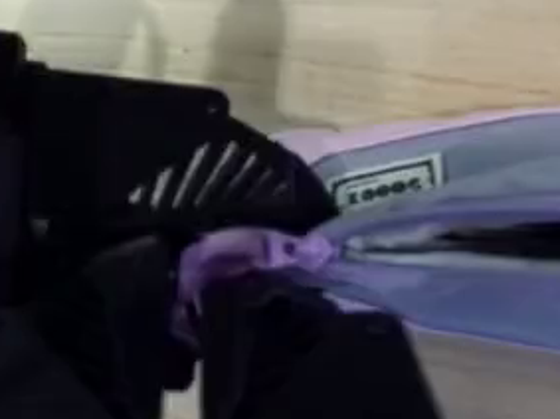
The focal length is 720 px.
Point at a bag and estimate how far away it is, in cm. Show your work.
Location: (517, 226)
Edges: (488, 115), (488, 338)
Apparent size = 338 − 115 = 223 px
Actual size ≈ 7.5 cm
Depth = focal length × actual size / apparent size = 720 × 7.5 / 223 = 24.2 cm
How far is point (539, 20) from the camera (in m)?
0.265
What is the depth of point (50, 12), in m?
0.343
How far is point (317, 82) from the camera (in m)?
0.295
